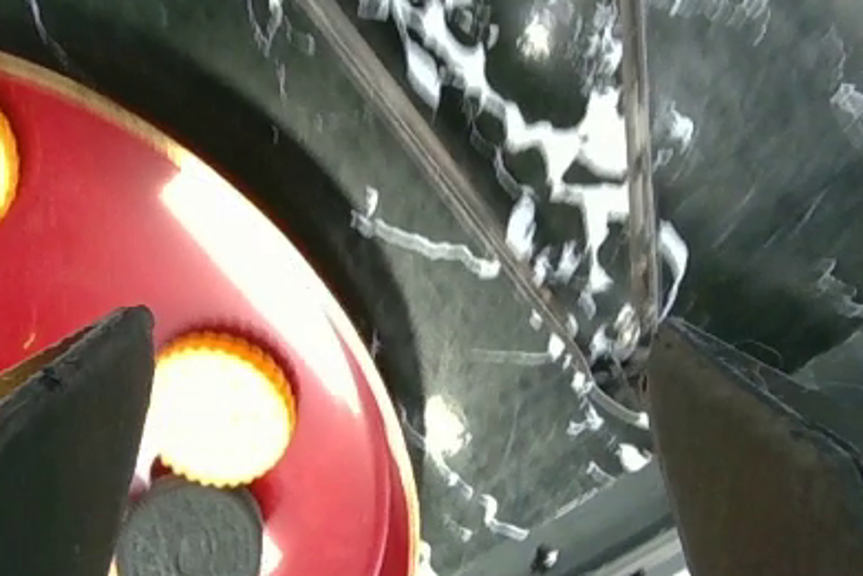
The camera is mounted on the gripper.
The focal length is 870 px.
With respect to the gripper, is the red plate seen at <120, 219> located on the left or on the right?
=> left
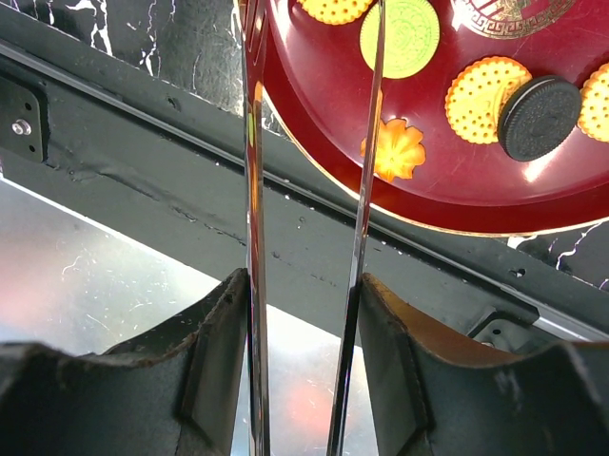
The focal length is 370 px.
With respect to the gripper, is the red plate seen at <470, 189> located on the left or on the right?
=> right
